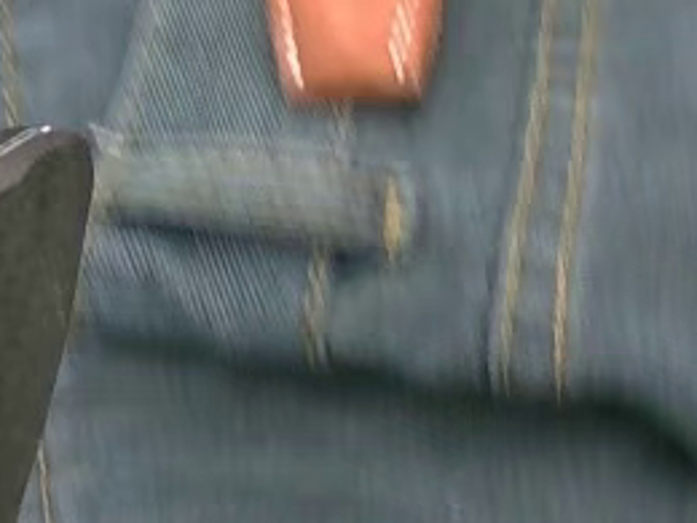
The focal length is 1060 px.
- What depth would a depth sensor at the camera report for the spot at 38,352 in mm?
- Maybe 89 millimetres.
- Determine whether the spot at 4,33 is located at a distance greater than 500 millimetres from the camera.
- nope
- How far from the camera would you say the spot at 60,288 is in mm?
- The spot at 60,288 sits about 95 millimetres away.
